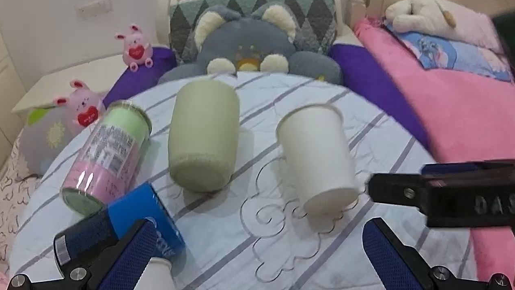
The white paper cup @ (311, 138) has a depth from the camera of 21 cm.
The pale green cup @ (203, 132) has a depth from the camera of 22 cm.
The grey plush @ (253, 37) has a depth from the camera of 76 cm.
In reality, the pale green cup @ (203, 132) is 7 cm wide.
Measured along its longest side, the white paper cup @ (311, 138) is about 10 cm.
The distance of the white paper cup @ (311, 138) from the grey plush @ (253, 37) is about 66 cm.
